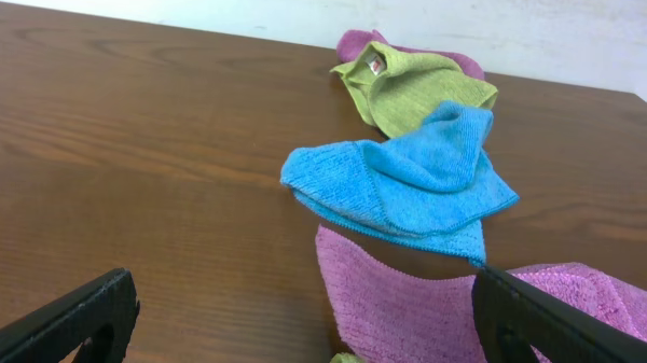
Operator: Is the cloth @ (411, 189) leftward or rightward of the gripper? Tell me briefly.
Robot: I'd say right.
Operator: Depth to the cloth @ (411, 189), please. Tell me briefly.
Robot: I'd say 32.6 cm.
